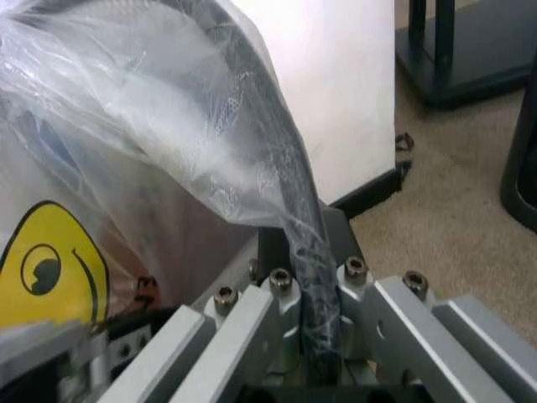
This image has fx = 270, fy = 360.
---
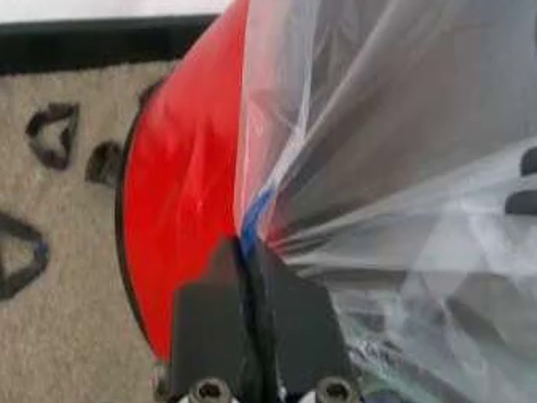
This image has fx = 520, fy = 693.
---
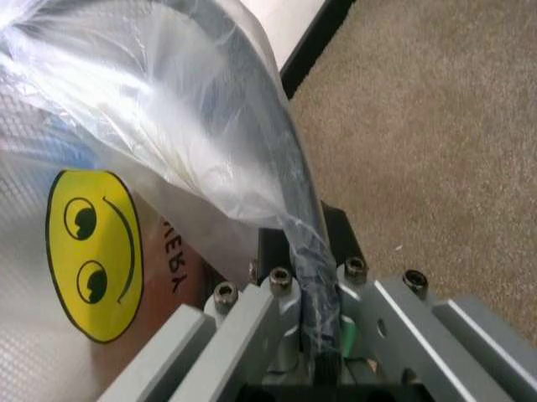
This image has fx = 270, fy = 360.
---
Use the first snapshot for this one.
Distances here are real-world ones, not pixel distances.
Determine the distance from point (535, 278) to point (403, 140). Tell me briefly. That's roughly 36.4 cm.
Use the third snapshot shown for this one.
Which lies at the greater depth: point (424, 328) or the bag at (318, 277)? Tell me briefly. The bag at (318, 277) is the farther one.
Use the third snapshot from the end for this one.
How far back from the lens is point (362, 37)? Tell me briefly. 45.5 cm.
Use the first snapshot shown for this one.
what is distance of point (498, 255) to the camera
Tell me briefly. Estimated at 45.6 cm.
